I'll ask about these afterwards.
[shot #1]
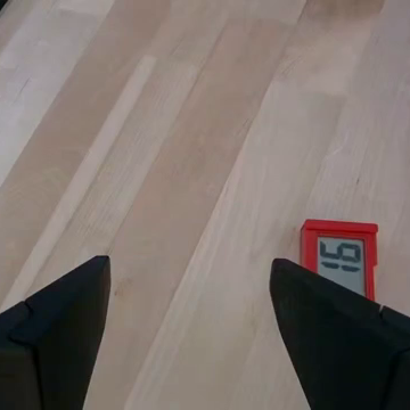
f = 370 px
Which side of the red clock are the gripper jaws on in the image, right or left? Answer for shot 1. left
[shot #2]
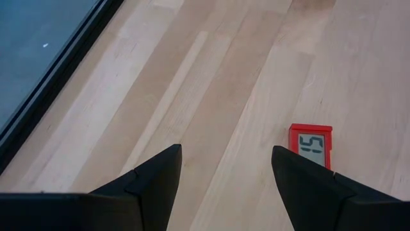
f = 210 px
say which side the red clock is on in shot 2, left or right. right
